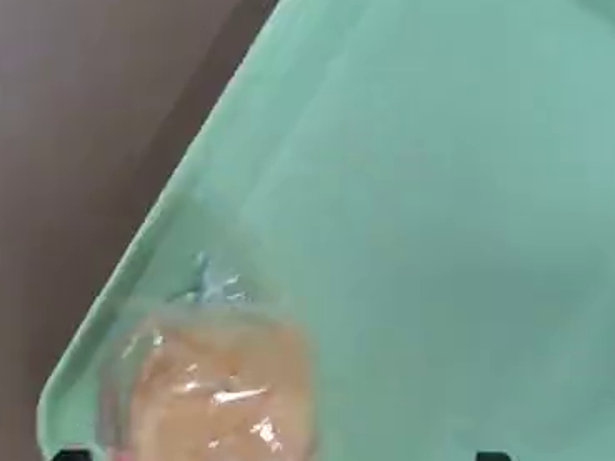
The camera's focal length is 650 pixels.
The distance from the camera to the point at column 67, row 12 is 0.228 meters.
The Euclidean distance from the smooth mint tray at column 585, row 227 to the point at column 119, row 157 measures 0.175 meters.
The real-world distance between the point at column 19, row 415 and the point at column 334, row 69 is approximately 0.173 meters.
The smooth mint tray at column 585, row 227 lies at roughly 0.243 meters from the camera.
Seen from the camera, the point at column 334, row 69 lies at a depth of 0.233 meters.
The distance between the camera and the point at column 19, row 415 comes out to 0.241 meters.
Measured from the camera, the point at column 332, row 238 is 0.238 meters away.
